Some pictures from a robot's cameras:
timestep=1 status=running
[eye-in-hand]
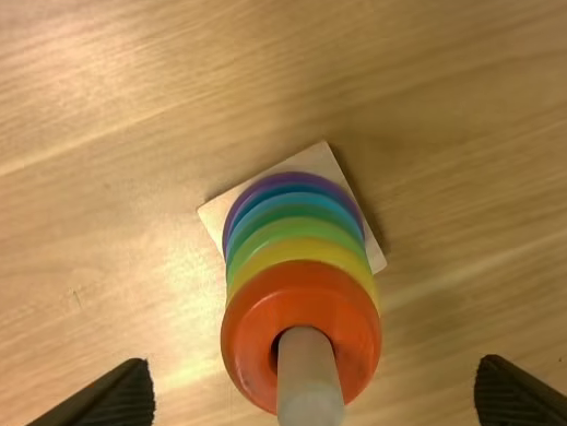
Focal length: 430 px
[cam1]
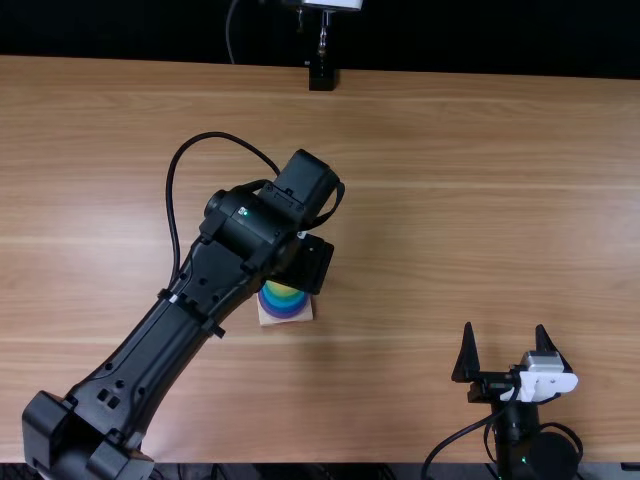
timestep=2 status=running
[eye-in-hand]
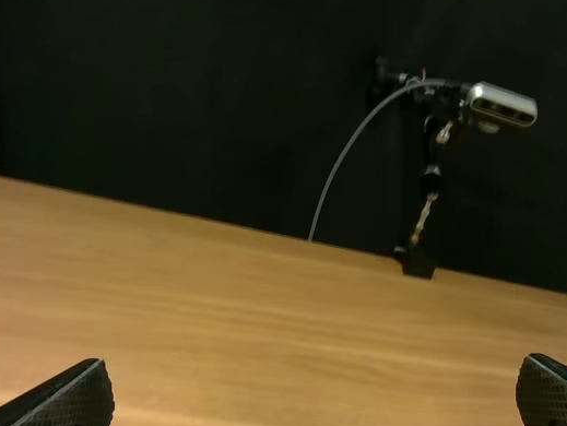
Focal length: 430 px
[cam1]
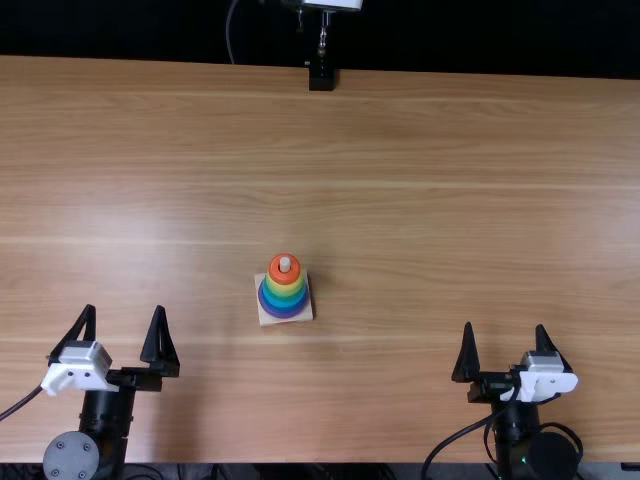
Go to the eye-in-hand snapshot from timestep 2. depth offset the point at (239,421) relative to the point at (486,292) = -317 mm
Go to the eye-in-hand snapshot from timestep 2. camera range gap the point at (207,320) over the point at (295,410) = 81 mm
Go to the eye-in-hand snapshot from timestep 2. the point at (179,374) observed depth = 346 mm
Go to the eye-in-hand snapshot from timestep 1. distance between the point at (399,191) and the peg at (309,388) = 194 mm
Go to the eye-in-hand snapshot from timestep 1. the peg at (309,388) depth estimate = 88 mm
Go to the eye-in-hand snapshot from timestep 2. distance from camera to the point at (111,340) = 365 mm
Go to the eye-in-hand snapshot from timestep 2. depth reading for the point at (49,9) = 625 mm
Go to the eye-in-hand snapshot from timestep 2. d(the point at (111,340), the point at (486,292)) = 530 mm
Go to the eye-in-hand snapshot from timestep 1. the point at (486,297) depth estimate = 273 mm
